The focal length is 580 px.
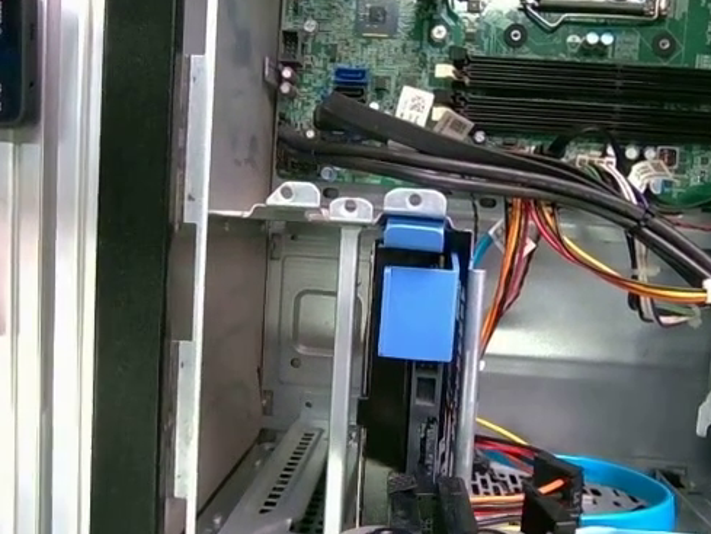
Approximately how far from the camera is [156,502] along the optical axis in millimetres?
157

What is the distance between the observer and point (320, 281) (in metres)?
0.322

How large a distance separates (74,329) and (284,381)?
128 mm

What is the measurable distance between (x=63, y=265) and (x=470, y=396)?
269 millimetres

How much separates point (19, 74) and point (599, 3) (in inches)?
12.18

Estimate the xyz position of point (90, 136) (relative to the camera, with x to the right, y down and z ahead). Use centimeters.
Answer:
(-15.0, -7.4, 33.6)

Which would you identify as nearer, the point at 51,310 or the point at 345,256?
the point at 345,256

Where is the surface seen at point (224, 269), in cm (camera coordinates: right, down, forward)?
(-5.6, 0.1, 25.1)

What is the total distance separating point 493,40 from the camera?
290 millimetres

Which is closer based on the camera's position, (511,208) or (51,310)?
(511,208)

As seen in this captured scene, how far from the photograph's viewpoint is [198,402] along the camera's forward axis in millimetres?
161

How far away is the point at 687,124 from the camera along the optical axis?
277 millimetres

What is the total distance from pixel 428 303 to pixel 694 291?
0.115 m

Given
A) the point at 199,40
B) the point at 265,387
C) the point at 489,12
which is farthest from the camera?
the point at 265,387

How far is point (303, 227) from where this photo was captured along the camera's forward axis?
1.052 ft

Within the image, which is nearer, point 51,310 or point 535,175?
point 535,175

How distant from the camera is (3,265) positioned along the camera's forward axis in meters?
0.347

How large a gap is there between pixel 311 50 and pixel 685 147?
0.653 feet

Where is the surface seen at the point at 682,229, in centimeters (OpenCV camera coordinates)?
(17.2, -2.0, 29.0)

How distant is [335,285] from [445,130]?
118mm

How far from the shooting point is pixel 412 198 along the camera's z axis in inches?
6.32

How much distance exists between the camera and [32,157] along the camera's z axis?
13.40 inches

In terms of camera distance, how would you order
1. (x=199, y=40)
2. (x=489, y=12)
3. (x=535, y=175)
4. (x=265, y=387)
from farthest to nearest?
(x=265, y=387)
(x=489, y=12)
(x=535, y=175)
(x=199, y=40)
